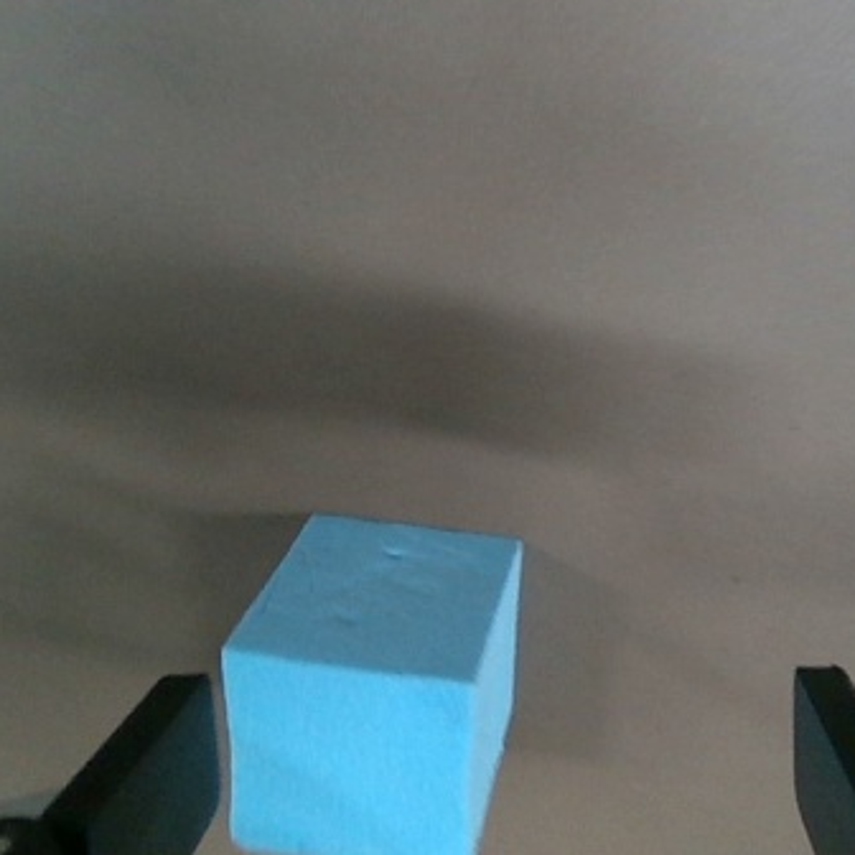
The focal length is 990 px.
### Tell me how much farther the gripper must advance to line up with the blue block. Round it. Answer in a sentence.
Along the gripper's pointing direction, the blue block lies ahead of the fingertips by 0.05 m.

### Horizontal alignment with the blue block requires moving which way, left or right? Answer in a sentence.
Measured against the claw, the blue block lies left.

